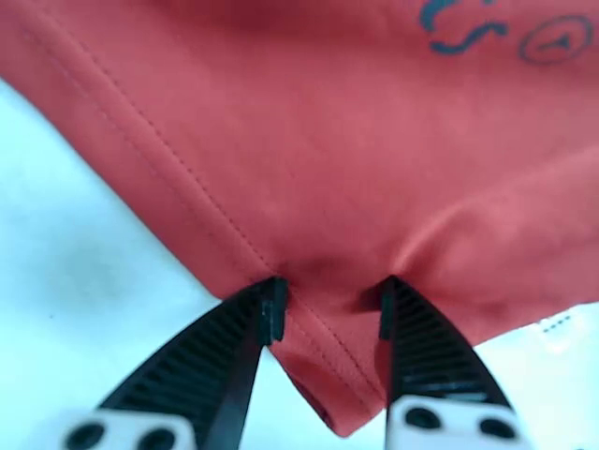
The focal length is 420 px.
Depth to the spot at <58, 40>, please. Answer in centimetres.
11.2 centimetres
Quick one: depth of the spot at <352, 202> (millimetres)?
127 millimetres
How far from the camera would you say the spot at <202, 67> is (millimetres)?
116 millimetres
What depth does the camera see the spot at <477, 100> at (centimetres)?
11.9 centimetres
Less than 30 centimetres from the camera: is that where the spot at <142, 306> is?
yep
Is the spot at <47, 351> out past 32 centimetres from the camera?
nope
